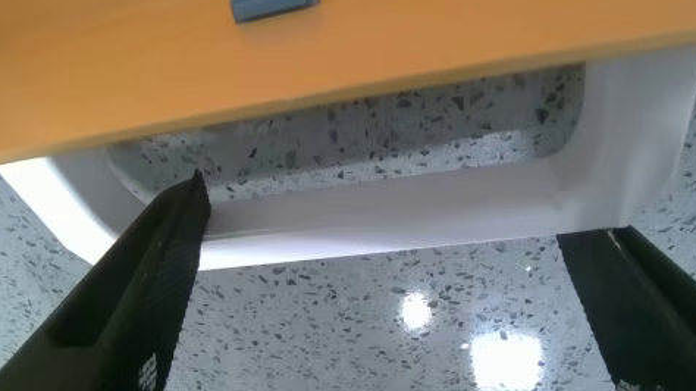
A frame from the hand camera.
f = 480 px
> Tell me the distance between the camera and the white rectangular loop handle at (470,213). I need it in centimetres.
10.7 centimetres
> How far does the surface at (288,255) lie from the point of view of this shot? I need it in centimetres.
12.2 centimetres
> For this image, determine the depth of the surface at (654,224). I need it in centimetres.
14.2 centimetres
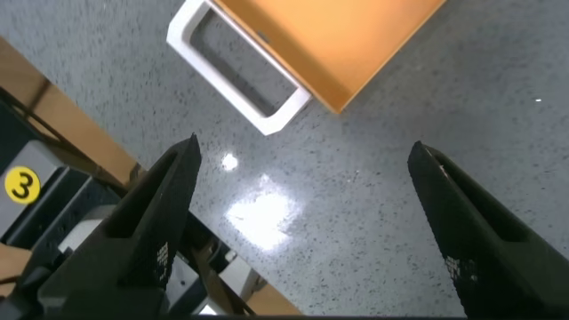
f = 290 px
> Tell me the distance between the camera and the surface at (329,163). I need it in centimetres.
29.6 centimetres
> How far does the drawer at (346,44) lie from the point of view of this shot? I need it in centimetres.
27.9 centimetres
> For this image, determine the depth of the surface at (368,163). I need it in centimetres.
29.0 centimetres
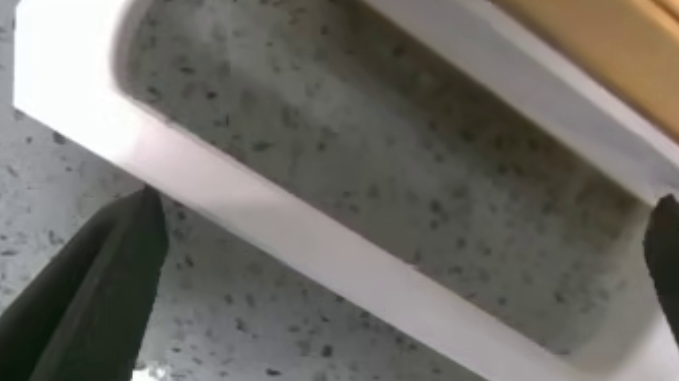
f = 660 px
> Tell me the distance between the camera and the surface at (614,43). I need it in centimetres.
10.3 centimetres
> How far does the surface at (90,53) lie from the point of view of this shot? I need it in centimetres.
11.1 centimetres
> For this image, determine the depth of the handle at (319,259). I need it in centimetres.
11.9 centimetres
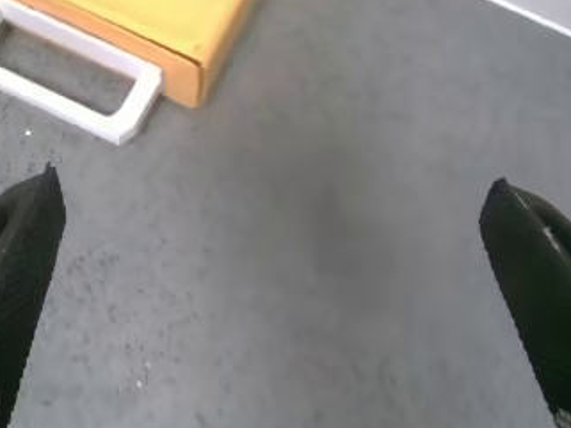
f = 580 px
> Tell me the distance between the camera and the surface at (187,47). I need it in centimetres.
37.5 centimetres
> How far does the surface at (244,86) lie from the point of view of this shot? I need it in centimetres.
45.9 centimetres
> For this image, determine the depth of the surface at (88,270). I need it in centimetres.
40.3 centimetres
